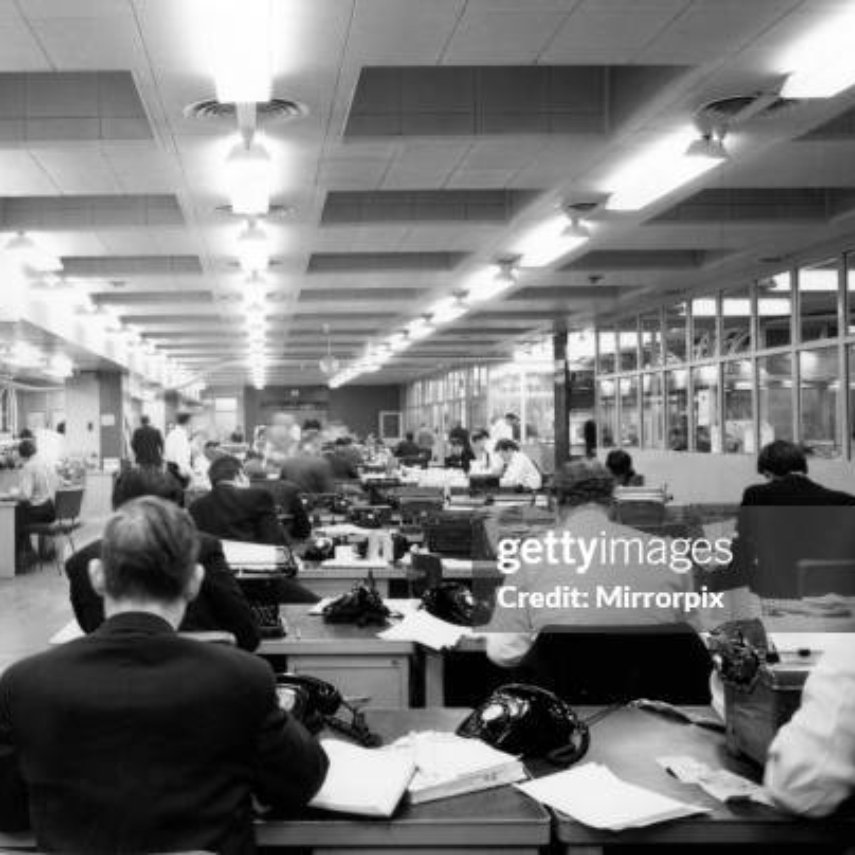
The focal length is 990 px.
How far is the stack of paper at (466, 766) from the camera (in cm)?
214.5
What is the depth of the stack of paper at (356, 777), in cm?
207.2
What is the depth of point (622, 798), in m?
2.018
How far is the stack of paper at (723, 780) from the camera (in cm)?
211.1
